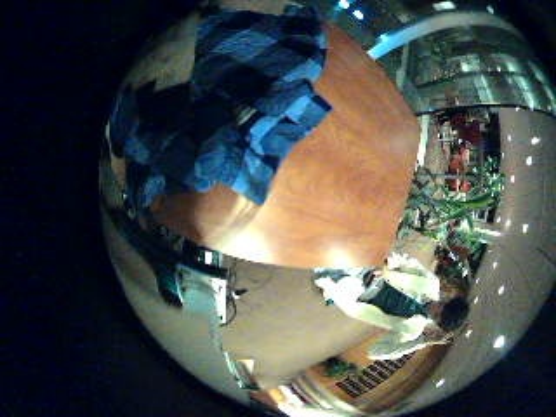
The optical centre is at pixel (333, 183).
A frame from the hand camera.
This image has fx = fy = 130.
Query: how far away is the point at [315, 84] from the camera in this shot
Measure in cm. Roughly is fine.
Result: Roughly 22 cm.
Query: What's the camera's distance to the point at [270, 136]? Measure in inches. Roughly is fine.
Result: About 7 in.
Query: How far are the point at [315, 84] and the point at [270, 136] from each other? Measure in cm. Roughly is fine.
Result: They're about 15 cm apart.
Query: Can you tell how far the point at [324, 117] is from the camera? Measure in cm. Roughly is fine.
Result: It's 23 cm away.
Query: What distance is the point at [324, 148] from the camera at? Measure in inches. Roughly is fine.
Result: Maybe 10 in.
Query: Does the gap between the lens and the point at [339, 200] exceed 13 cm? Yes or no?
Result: Yes.
